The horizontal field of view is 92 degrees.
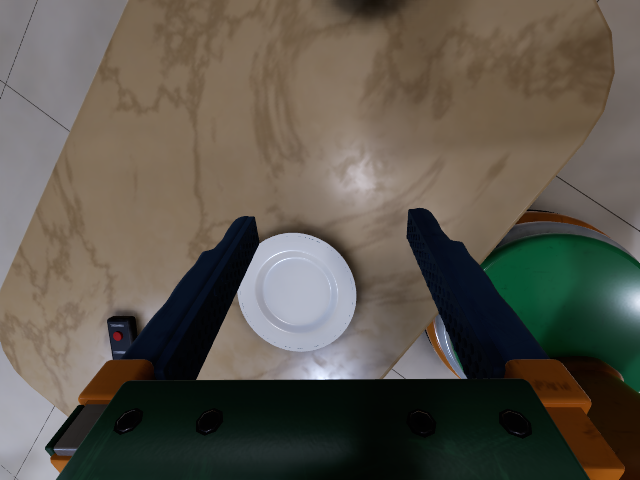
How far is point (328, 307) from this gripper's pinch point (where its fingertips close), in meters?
0.308

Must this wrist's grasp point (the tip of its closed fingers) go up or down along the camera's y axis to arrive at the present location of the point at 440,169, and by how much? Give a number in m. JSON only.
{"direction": "up", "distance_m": 0.086}

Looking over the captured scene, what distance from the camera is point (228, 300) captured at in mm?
125

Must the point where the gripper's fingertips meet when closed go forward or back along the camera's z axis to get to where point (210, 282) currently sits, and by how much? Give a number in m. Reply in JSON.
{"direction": "back", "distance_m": 0.055}

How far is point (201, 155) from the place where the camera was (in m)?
0.467

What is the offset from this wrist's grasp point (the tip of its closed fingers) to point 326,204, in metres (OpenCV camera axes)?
(0.003, -0.044, 0.275)

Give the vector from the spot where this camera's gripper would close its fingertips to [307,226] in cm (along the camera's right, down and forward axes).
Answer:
(-2.4, -1.2, 28.5)

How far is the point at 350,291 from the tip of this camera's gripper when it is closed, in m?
0.285

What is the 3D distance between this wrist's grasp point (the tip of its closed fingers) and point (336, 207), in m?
0.277

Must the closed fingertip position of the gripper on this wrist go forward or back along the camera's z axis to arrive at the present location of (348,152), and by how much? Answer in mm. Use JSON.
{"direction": "forward", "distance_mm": 260}

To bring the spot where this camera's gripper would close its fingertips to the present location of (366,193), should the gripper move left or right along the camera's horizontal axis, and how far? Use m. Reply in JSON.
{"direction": "right", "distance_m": 0.059}

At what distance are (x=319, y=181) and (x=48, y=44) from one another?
98.7 centimetres

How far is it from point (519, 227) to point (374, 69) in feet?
1.320

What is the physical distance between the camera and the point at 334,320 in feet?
1.479

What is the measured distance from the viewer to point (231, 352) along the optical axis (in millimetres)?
504

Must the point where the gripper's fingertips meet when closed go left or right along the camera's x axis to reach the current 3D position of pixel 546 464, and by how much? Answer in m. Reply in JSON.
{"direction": "right", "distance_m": 0.027}

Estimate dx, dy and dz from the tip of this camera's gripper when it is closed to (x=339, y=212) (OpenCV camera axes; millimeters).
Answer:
(22, -32, 274)

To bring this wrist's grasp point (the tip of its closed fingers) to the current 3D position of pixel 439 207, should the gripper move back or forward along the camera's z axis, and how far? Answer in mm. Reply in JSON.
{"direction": "forward", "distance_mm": 249}

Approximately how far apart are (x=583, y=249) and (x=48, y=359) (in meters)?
0.974

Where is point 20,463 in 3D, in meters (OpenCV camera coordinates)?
(-1.077, 0.803, 1.110)
